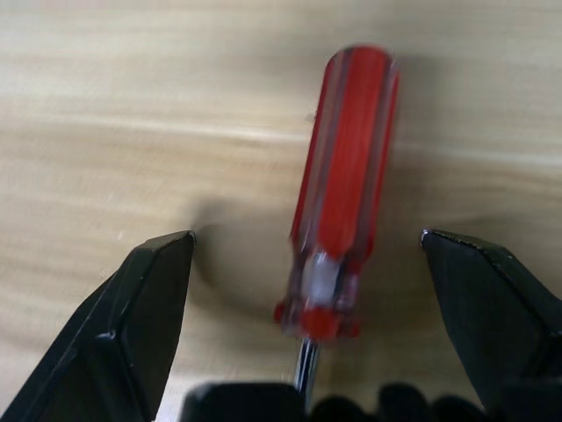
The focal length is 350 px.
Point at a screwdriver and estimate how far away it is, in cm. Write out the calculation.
Position in the image: (332, 232)
Opposite edges: (294, 218), (374, 231)
Size in the image = sqrt((374 - 294)**2 + (231 - 218)**2) = 81 px
True size ~ 2.1 cm
Depth = focal length * true size / size in the image = 350 * 2.1 / 81 = 9.1 cm
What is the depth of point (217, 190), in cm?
11.4
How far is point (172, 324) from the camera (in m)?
0.084
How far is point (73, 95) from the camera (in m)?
0.128
